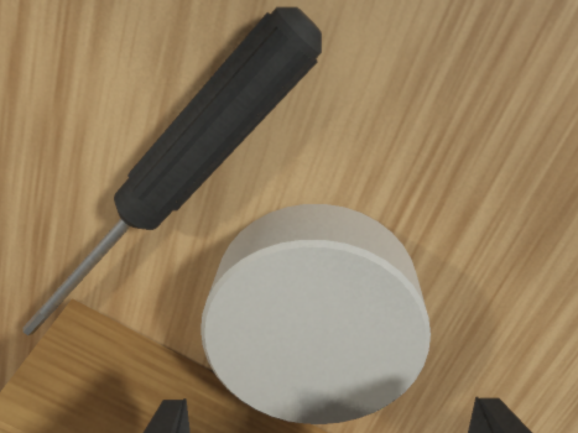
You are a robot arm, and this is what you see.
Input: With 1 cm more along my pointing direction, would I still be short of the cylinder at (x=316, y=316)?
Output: yes
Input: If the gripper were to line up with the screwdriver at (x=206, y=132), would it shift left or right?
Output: left
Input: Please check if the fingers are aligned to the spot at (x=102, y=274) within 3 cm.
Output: no
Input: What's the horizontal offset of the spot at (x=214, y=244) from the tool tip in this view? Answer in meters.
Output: left 0.03 m
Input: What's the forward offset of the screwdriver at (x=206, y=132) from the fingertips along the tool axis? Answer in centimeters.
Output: approx. 3 cm
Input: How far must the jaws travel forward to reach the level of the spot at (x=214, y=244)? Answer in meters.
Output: approx. 0.05 m
